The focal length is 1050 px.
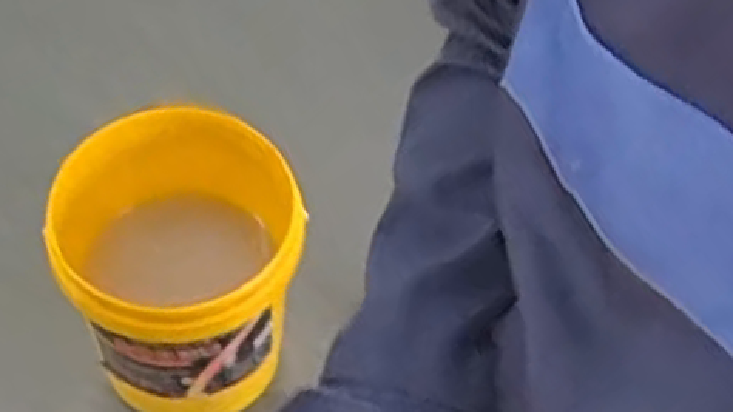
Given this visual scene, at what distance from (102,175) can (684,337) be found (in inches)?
41.23

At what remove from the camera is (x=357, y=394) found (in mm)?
380

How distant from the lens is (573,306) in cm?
31.3

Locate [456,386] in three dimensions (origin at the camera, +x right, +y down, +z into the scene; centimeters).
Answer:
(3.2, 6.6, 38.3)

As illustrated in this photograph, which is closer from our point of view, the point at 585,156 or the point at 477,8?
the point at 585,156

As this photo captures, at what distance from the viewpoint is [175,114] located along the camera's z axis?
1.277 metres

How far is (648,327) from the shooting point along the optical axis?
30.1 centimetres

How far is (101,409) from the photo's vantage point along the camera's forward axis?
147.3 cm

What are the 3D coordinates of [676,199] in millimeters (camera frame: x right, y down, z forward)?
(78, -1, 278)

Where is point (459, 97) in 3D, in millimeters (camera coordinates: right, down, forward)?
(36, -43, 428)

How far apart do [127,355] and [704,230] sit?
1059 millimetres

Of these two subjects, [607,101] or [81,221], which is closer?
[607,101]

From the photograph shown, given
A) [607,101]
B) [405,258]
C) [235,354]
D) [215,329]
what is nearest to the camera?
[607,101]

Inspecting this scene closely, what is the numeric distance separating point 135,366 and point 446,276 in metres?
0.939

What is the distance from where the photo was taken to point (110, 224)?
128.8 cm

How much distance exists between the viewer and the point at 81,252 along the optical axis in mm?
1271

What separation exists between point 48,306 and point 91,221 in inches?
19.32

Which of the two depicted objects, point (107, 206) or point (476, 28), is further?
point (107, 206)

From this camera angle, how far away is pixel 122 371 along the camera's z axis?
1296 mm

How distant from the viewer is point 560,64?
12.17 inches

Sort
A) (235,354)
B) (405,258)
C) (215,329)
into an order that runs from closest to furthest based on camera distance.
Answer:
1. (405,258)
2. (215,329)
3. (235,354)

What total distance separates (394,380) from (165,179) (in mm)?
983
